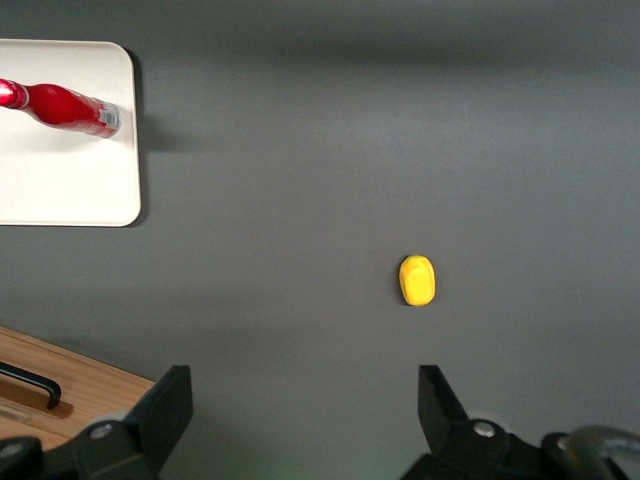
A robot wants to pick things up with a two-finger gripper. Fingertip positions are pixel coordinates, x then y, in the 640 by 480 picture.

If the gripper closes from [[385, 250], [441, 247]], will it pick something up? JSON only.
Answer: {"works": false, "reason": "slips"}

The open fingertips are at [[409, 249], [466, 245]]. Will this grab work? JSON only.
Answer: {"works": false, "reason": "slips"}

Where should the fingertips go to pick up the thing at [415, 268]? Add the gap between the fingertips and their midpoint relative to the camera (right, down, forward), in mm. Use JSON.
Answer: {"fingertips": [[392, 278], [436, 276]], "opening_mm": 70, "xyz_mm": [142, 59, 611]}

